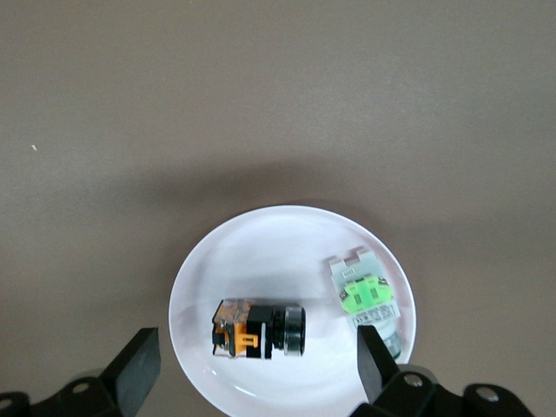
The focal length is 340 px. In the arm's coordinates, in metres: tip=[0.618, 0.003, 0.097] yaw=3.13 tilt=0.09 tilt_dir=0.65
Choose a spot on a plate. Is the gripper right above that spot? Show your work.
Plate: at (269, 252)
Going straight down, the gripper lands at: (273, 266)
Error right in the image ≈ -0.002 m
Error up in the image ≈ 0.012 m
Image right, in the arm's axes = (cos(yaw), sin(yaw)) = (cos(3.13), sin(3.13)) = (-1.000, 0.012)
Image up, in the arm's axes = (-sin(yaw), cos(yaw)) = (-0.012, -1.000)
Move = error right * image right + error up * image up = -0.002 * (-1.000, 0.012) + 0.012 * (-0.012, -1.000) = (0.002, -0.012) m
Goal = tip + move = (0.618, 0.003) + (0.002, -0.012) = (0.620, -0.009) m
Distance to move = sqrt(0.002^2 + (-0.012)^2) = 0.012 m
Lined up (within 0.02 m)? 0.012 < 0.02, so yes
